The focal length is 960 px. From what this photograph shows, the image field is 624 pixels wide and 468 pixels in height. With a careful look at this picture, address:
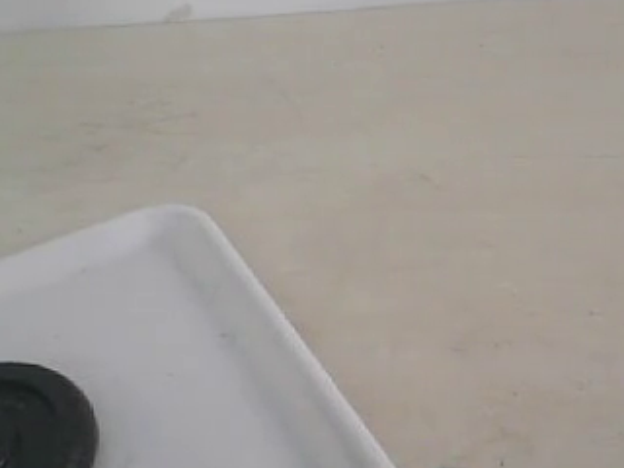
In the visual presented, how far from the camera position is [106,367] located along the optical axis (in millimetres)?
402

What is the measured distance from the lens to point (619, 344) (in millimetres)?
365

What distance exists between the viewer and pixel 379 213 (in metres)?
0.464

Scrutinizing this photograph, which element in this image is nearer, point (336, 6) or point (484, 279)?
point (484, 279)

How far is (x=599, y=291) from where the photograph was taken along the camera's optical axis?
1.288ft

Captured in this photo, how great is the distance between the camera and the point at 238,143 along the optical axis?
1.777 ft

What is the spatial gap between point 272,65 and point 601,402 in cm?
35.0

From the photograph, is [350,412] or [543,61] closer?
[350,412]

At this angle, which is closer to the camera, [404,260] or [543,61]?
[404,260]

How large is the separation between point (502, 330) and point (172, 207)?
0.589 ft

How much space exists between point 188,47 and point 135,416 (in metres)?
0.344

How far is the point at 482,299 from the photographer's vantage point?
1.311 ft

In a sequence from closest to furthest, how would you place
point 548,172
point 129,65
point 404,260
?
point 404,260 → point 548,172 → point 129,65

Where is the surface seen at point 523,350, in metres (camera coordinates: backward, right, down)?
(-0.371, 0.083, 0.046)

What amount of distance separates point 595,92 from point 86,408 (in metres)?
0.326

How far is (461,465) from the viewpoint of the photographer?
328 mm

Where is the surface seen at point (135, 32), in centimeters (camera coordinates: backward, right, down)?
(-69.0, -12.0, -13.8)

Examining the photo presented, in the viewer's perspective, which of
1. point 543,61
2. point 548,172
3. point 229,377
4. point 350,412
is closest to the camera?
point 350,412

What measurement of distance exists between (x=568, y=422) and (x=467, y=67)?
0.296 meters

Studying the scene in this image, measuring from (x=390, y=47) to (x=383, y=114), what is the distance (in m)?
0.088

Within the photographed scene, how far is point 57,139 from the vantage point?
574 mm

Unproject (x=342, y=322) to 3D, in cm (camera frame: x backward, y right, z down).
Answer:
(-40.1, 1.3, 3.7)

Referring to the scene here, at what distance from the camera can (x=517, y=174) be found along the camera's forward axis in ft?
1.559
